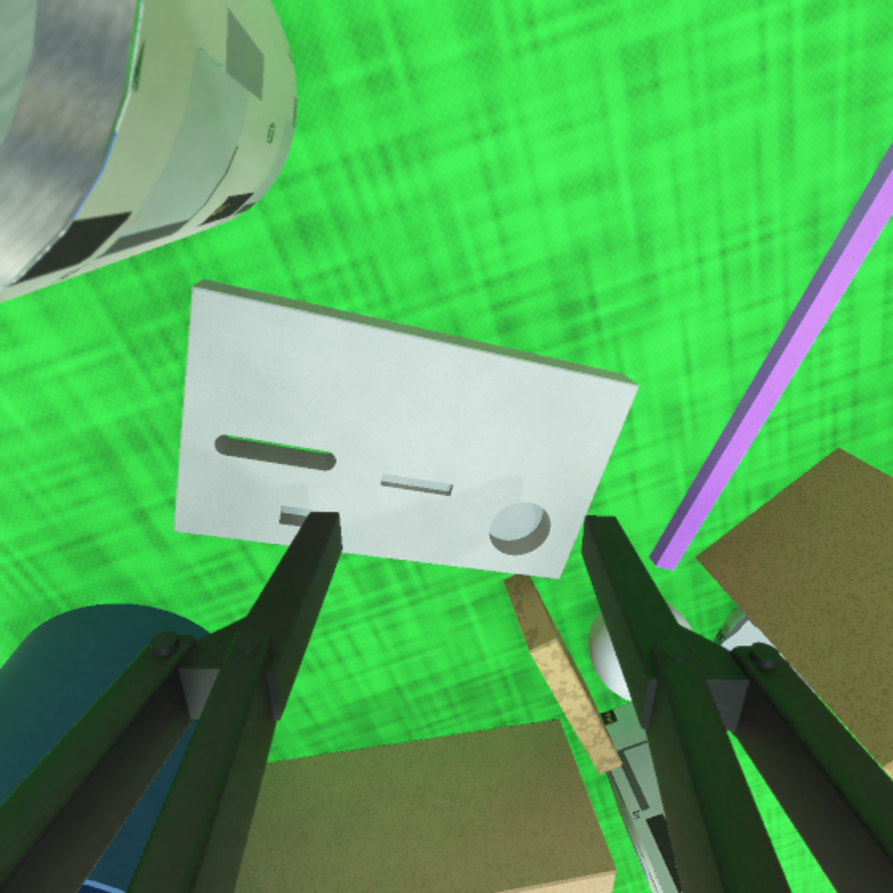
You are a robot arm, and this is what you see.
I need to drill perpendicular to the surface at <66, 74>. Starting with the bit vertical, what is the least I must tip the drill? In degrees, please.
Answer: About 45°.
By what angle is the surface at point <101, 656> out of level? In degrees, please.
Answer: About 87°.
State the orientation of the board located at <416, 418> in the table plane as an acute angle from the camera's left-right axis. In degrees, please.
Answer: About 15°.
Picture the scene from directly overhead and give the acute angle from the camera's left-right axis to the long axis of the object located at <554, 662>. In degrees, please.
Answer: About 65°.
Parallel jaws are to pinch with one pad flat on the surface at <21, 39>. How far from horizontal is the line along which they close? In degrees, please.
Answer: About 90°.
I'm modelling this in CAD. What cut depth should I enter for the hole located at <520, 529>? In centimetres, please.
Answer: About 0.9 cm.
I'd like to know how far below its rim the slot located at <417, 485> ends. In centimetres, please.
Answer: About 0.3 cm.
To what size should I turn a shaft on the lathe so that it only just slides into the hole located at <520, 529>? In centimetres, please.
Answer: About 2.2 cm.
